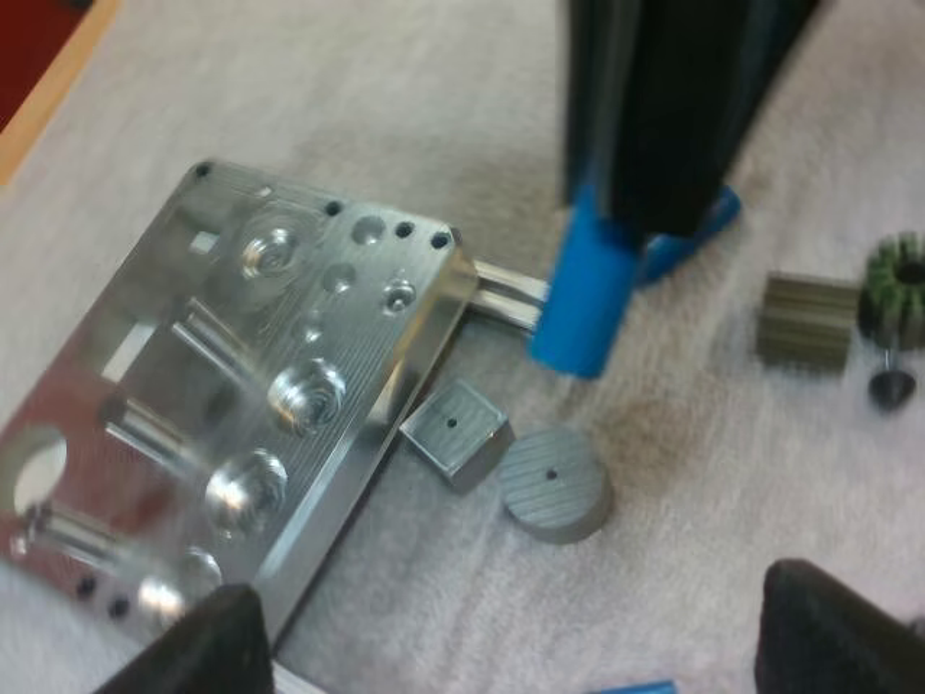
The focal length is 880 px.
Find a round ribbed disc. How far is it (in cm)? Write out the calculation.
Location: (557, 490)
Edge pixels: (529, 436), (580, 538)
Size in the image = √((580 − 529)² + (538 − 436)²) = 114 px
Actual size ≈ 5.2 cm
Depth = focal length × actual size ÷ size in the image = 880 × 5.2 ÷ 114 = 40.1 cm
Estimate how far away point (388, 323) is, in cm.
42.8
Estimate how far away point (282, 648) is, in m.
0.428
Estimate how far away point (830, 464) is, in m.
0.399
